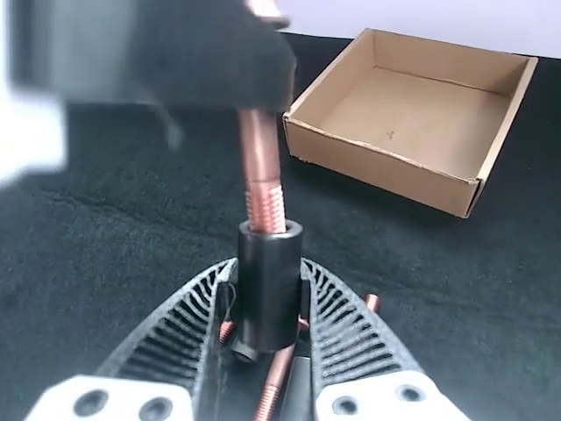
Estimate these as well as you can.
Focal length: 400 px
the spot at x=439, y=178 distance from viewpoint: 265 mm.
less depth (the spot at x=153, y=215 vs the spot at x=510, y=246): The spot at x=510, y=246.
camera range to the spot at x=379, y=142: 343 mm.
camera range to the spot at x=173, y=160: 381 mm.
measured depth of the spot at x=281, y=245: 114 mm.
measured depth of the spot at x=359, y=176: 309 mm.
